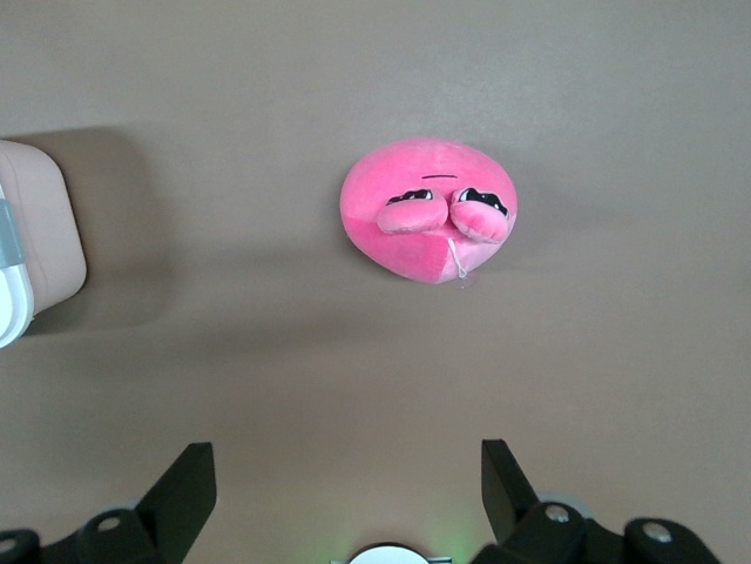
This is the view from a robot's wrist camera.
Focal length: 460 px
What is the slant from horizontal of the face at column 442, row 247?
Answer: 33 deg.
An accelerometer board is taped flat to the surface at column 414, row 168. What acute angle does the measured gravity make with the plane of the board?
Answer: 51 deg.
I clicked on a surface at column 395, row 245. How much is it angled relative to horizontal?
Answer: 46 deg.
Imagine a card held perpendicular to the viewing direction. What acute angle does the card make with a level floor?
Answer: 14 deg.
